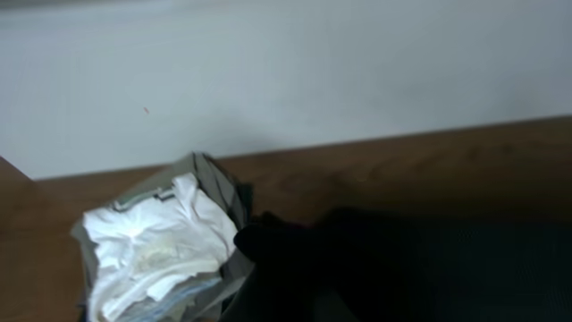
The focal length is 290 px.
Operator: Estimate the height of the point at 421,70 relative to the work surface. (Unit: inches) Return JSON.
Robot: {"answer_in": 7.5}
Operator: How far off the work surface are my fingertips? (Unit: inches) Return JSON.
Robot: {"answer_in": 17.6}
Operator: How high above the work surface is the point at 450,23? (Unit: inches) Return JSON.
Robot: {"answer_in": 11.1}
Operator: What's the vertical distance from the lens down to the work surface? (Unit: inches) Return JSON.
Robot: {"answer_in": 21.3}
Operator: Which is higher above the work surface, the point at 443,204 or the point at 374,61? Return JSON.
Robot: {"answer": "point at 374,61"}
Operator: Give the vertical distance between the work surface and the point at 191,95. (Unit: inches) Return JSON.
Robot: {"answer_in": 7.6}
